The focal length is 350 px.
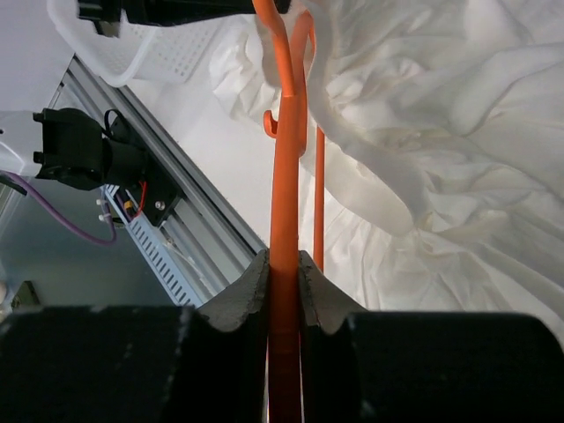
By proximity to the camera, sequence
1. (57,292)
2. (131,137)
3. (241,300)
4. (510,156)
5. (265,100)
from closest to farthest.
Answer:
(241,300)
(510,156)
(265,100)
(131,137)
(57,292)

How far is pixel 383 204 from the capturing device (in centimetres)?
33.0

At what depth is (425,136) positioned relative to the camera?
31.0 cm

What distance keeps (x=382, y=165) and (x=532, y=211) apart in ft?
0.41

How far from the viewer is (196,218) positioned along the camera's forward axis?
0.47 metres

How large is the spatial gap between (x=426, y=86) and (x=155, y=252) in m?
0.42

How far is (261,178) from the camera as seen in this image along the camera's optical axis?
0.41m

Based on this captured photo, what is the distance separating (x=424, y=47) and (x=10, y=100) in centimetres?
75.8

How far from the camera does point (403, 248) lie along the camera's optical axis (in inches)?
12.81

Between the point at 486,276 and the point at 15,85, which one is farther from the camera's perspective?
the point at 15,85

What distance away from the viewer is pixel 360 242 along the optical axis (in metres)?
0.35

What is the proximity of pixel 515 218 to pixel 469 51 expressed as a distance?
0.15 meters

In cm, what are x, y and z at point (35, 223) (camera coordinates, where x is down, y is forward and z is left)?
(2.3, 76.9, 56.5)

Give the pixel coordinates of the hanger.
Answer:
[285, 176]

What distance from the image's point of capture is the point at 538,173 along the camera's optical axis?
0.898 feet

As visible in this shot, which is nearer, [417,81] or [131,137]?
[417,81]

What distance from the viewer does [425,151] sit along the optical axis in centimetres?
30.8

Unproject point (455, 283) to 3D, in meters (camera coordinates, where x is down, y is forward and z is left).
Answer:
(0.061, 0.298, -0.147)
